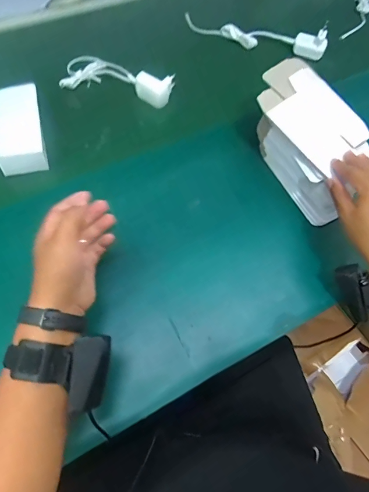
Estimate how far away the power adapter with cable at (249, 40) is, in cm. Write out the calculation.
Opposite edges: (188, 27), (328, 40)
Actual size ≈ 28.0 cm
Size in pixels = √((328 − 188)² + (40 − 27)²) = 141 px
Focal length ≈ 340 px
Distance = focal length × actual size ÷ size in pixels = 340 × 28.0 ÷ 141 = 67.5 cm
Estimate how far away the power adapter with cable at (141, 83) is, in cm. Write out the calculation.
Opposite edges: (66, 69), (171, 92)
Actual size ≈ 18.9 cm
Size in pixels = √((171 − 66)² + (92 − 69)²) = 107 px
Distance = focal length × actual size ÷ size in pixels = 340 × 18.9 ÷ 107 = 60.1 cm
